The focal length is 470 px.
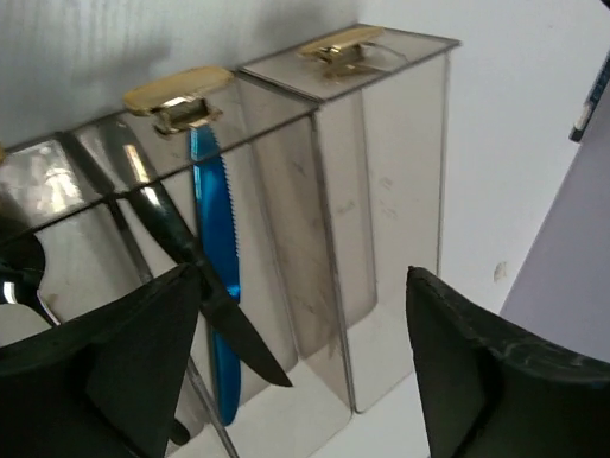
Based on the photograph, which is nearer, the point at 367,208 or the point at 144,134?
the point at 144,134

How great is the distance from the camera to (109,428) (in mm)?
90

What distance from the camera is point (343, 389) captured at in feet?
0.985

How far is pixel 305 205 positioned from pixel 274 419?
0.179 meters

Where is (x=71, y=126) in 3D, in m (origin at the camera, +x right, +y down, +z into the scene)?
(-0.092, -0.041, 0.186)

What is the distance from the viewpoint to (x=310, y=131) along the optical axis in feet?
0.595

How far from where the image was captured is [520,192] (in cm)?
44.9

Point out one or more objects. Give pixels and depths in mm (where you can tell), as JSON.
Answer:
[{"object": "blue serrated knife", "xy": [210, 242]}, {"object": "black knife", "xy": [249, 349], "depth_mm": 300}]

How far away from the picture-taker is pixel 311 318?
28.9 cm

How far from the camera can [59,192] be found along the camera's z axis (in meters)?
0.144

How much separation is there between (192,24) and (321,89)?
6.5 cm

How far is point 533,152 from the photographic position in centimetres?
42.8

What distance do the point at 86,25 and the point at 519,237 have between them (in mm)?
455

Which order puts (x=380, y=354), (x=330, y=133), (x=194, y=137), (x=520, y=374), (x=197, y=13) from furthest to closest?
(x=380, y=354) > (x=330, y=133) > (x=197, y=13) > (x=194, y=137) > (x=520, y=374)

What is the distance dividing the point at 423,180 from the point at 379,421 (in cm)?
31.8

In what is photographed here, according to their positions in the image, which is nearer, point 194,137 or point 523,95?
point 194,137

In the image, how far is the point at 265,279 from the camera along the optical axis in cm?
28.8

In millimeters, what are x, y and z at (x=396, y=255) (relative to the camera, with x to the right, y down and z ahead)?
(64, 19, 325)
